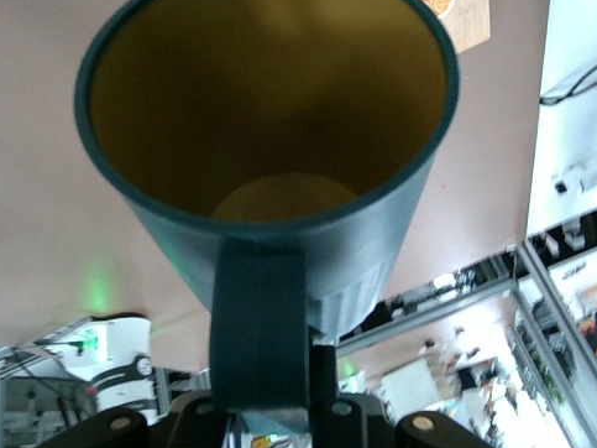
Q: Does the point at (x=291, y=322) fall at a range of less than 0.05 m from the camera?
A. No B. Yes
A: A. No
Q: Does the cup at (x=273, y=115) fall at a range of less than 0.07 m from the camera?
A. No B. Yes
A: A. No
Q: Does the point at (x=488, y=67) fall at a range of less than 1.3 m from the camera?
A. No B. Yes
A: B. Yes
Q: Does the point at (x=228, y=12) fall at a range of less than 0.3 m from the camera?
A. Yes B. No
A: A. Yes
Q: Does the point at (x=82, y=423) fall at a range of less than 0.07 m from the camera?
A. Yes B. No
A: B. No
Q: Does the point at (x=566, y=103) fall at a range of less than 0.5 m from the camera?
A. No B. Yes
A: A. No
